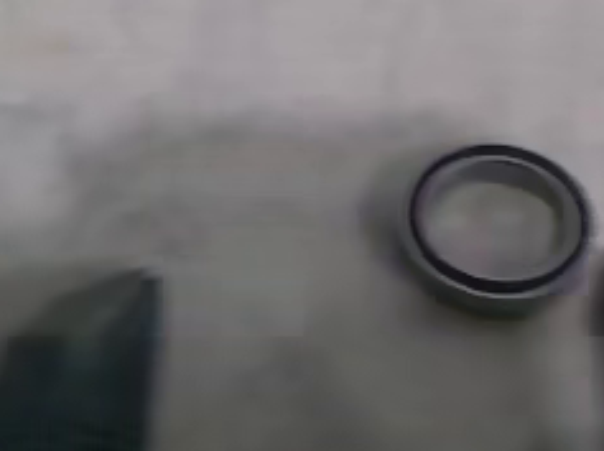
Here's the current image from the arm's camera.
Q: How wide is the round grey metal puck at [493, 215], so I know how far to open the claw?
A: 2.0 centimeters
Q: How much distance separates the camera from the round grey metal puck at [493, 215]?
[A] 3.2 centimeters [B] 6.1 centimeters [C] 11.6 centimeters [D] 22.3 centimeters
A: [C]
